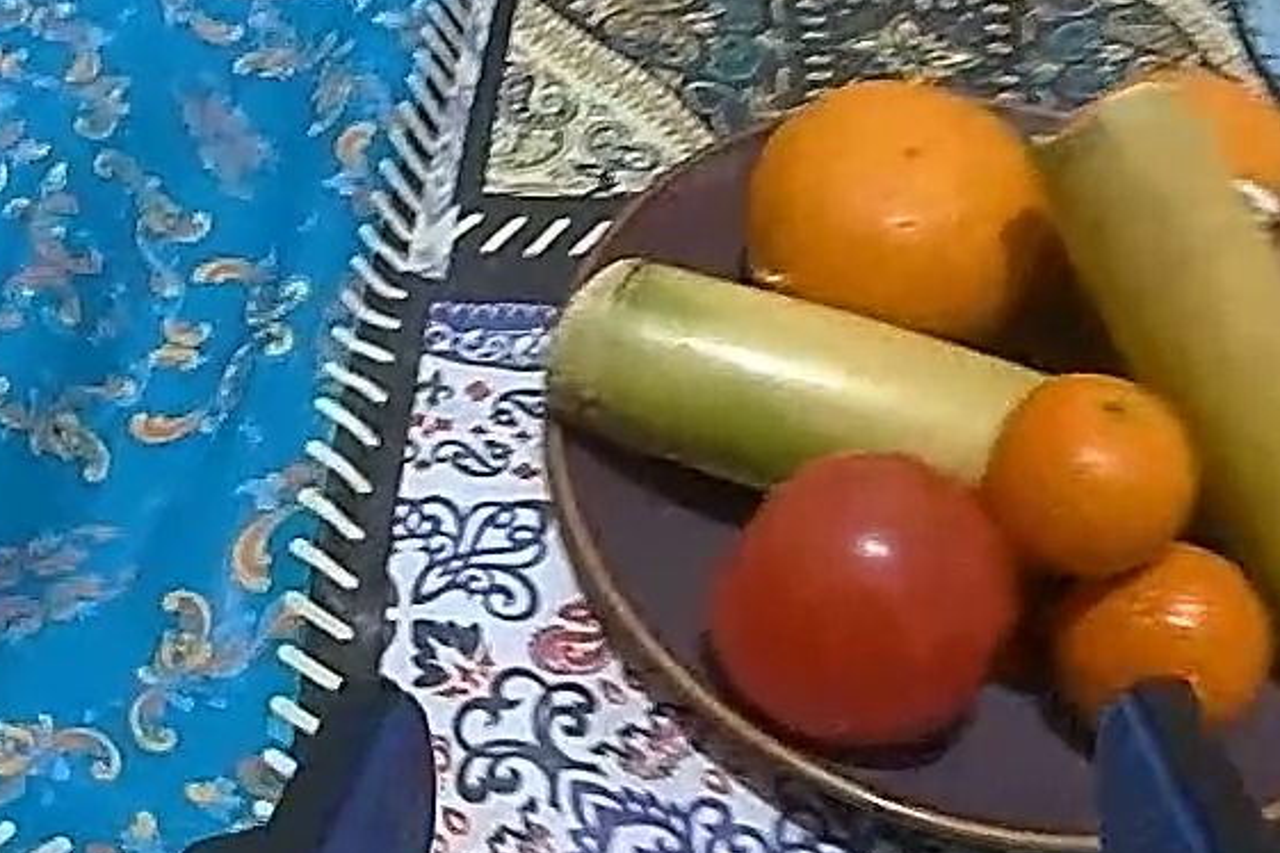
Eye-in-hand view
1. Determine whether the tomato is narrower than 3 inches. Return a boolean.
True
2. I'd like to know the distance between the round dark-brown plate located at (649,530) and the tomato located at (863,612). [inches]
2.2 inches
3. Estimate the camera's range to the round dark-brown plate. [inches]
9.8 inches
